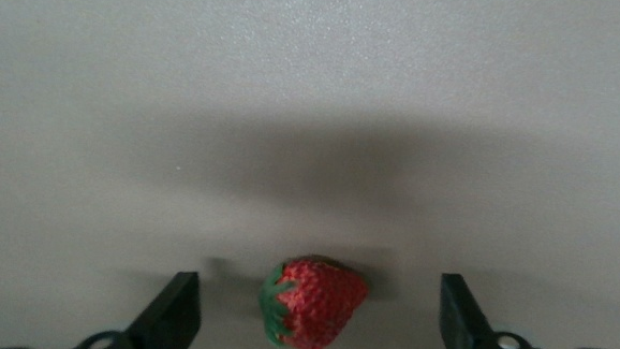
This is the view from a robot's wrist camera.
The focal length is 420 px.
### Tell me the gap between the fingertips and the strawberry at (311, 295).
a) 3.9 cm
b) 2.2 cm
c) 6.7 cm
b) 2.2 cm

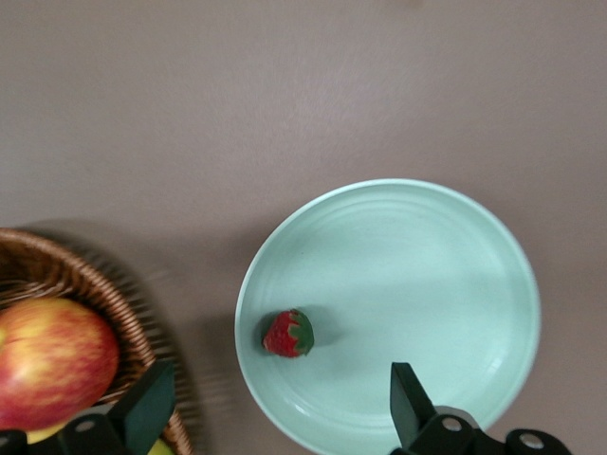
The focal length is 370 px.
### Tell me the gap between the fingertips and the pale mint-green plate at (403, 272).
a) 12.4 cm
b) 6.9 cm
a) 12.4 cm

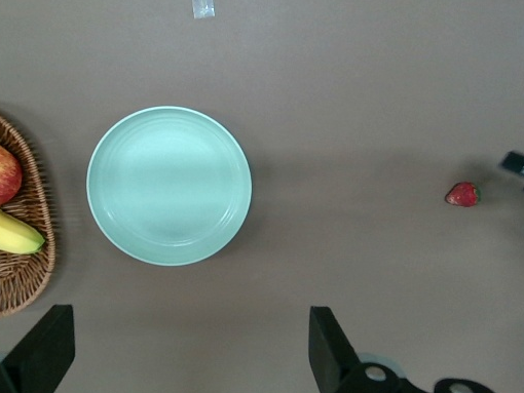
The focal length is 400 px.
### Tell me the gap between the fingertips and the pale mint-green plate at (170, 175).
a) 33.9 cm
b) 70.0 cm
a) 33.9 cm

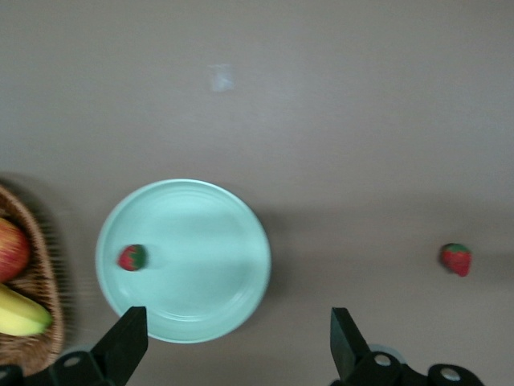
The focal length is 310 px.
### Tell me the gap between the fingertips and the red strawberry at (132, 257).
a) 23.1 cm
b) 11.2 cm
a) 23.1 cm

